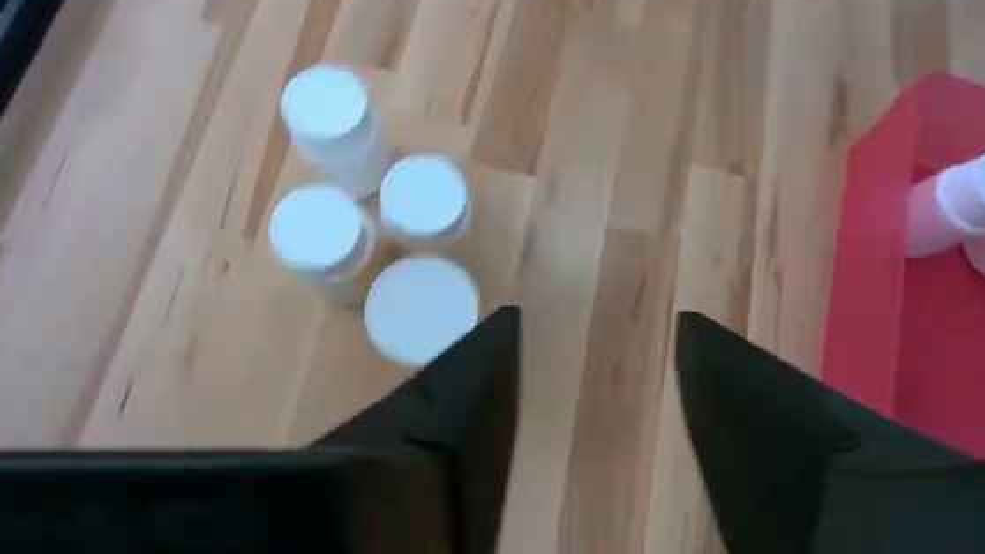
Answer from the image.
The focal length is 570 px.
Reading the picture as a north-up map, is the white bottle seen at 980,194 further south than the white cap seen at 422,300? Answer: No
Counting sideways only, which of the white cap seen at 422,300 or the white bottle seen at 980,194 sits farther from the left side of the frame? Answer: The white bottle
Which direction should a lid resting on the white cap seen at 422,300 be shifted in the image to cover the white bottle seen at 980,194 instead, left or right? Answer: Right
